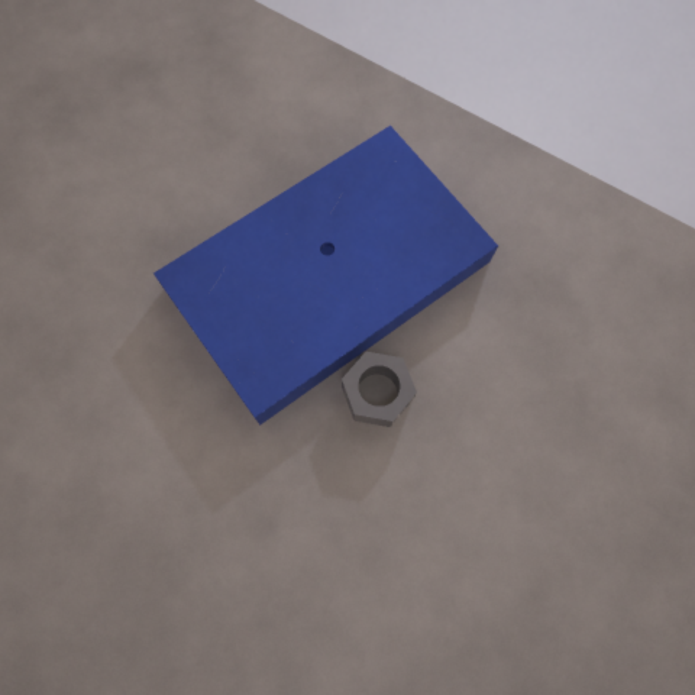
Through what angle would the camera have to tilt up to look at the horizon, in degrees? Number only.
73
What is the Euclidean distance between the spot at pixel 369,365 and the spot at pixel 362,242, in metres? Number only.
0.08
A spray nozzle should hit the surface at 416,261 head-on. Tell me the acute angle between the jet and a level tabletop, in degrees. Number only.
90
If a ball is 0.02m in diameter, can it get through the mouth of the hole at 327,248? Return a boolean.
False
